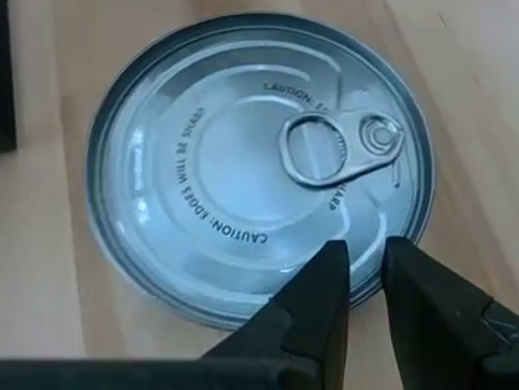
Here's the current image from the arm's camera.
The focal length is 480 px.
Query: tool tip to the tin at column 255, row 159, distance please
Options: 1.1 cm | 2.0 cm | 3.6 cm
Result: 3.6 cm
